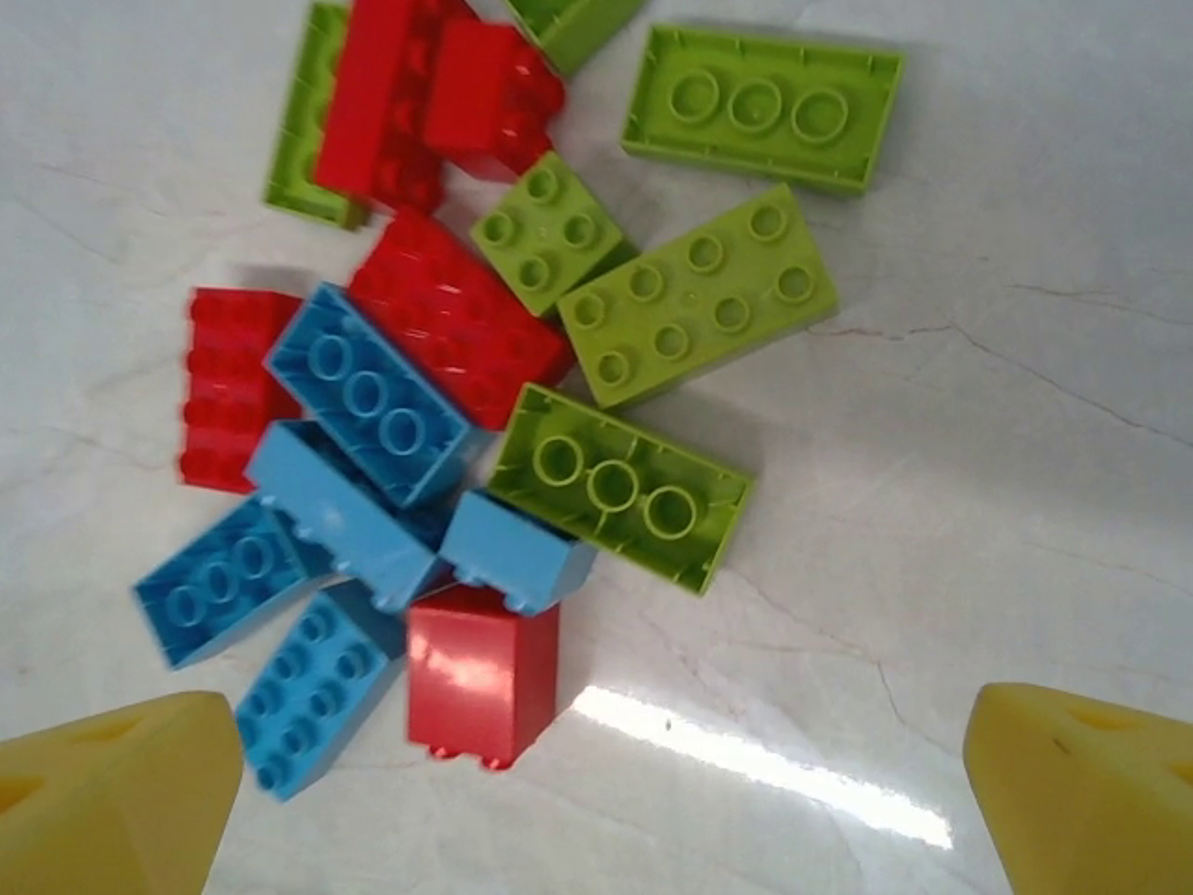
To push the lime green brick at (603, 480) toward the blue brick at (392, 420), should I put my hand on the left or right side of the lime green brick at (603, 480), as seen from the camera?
Right
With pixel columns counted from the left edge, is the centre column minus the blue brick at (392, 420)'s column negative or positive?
Positive
